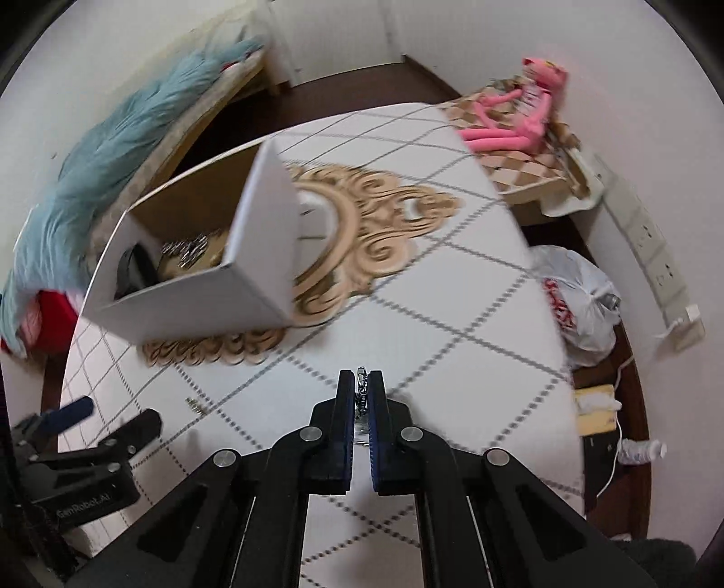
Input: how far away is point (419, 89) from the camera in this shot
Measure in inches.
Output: 49.3in
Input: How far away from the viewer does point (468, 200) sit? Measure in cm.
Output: 19.2cm
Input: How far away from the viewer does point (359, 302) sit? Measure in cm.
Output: 17.2cm
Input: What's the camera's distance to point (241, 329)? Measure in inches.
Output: 6.8in
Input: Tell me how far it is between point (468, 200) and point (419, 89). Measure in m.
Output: 1.628m
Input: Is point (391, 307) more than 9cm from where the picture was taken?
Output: Yes
